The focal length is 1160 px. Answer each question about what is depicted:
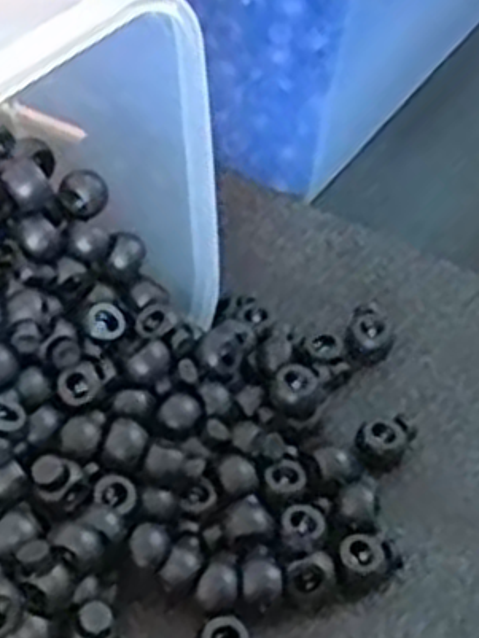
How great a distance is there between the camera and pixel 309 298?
0.465 metres

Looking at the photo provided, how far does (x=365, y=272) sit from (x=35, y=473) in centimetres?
17.3

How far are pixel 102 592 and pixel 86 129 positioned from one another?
0.246m

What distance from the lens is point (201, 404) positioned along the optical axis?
0.401 metres

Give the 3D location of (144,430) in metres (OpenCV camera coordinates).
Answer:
(-0.031, 0.037, 0.383)

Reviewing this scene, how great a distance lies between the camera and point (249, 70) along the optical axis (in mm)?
450

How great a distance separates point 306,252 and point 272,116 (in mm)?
57

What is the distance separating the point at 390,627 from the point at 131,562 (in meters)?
0.085

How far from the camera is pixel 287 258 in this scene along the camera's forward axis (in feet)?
1.565

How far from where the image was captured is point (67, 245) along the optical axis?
1.353ft

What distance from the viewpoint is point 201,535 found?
38.1cm

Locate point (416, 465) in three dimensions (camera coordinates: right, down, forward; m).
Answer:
(0.062, 0.051, 0.412)

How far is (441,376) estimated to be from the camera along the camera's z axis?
43.8cm

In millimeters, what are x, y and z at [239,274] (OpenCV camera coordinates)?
(0, -18, 472)

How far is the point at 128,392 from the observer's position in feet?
1.301

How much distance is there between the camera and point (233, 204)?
49.5cm

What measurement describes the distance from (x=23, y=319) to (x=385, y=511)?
13.7 cm
